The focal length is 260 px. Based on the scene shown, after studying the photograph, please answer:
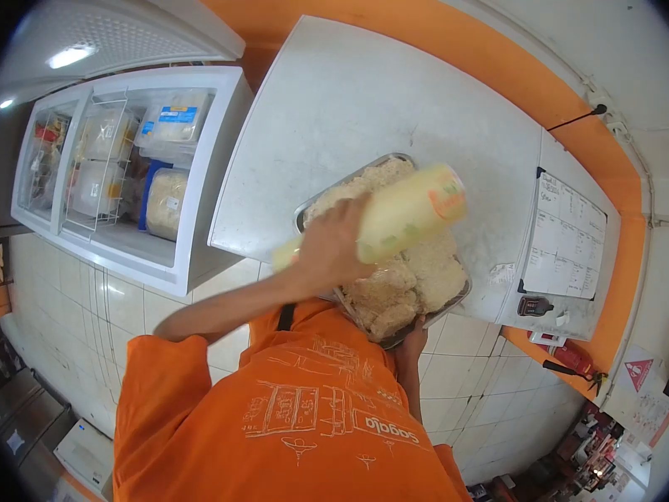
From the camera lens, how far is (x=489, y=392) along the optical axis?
1749 mm

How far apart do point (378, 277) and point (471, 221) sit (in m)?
0.303

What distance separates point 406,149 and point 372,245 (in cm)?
32.0

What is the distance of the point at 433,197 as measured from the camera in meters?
0.335

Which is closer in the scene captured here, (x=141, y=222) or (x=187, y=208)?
(x=187, y=208)

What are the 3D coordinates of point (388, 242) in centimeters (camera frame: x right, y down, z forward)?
(7.7, -1.2, 36.1)

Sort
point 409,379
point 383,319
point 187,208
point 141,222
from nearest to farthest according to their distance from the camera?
point 409,379 < point 383,319 < point 187,208 < point 141,222

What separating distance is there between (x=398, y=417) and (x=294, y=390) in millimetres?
138

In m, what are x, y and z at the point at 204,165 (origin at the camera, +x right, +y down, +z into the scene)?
(-0.333, -0.217, 0.568)

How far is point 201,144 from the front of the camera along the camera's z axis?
0.575 m

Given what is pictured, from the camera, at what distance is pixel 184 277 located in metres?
0.598

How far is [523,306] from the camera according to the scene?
623 mm

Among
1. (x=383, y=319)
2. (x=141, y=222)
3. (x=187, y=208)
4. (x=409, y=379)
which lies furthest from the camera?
(x=141, y=222)

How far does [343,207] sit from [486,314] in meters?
0.563

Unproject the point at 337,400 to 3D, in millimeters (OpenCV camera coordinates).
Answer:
(2, 164, 249)

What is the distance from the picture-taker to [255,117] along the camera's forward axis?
0.514m

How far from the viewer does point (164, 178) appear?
852 mm

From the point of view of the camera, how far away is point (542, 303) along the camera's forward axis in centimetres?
62.8

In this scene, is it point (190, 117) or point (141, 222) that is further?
point (141, 222)

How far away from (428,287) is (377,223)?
0.827 feet

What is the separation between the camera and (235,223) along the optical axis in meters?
0.549

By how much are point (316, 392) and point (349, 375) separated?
0.208ft
